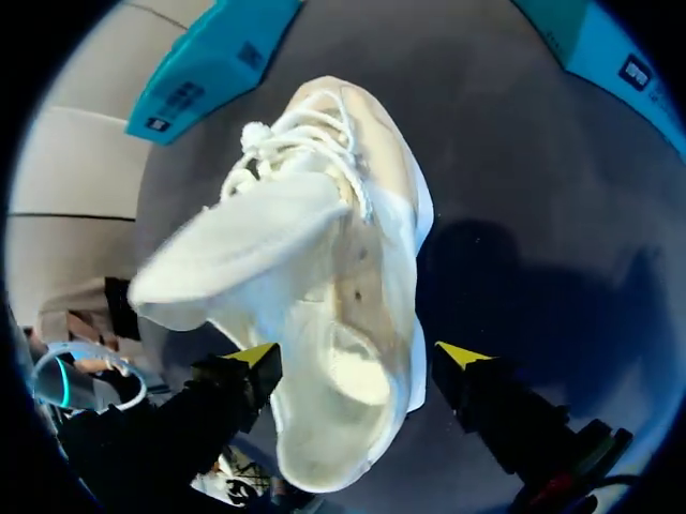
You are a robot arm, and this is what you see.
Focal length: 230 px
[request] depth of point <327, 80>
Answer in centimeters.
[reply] About 12.6 cm.
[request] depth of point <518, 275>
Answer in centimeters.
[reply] About 14.0 cm.
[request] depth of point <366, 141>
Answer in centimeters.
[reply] About 11.3 cm.
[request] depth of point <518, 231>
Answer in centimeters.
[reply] About 13.9 cm.
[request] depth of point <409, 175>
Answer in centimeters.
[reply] About 12.6 cm.
